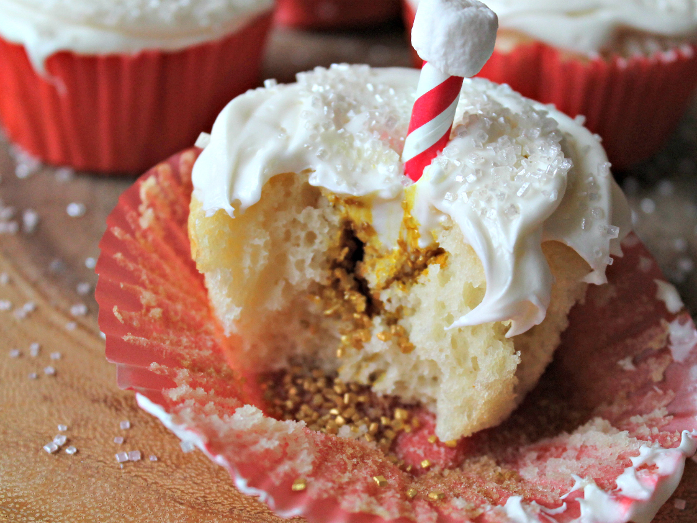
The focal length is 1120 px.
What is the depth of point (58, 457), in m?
0.183
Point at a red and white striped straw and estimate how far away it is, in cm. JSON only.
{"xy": [430, 118], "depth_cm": 17.2}
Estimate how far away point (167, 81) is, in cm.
23.6
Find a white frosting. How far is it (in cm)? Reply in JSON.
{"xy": [463, 185], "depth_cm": 17.3}
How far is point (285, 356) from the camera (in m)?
0.205
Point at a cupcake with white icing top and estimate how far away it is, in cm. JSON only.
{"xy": [400, 243], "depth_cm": 18.4}
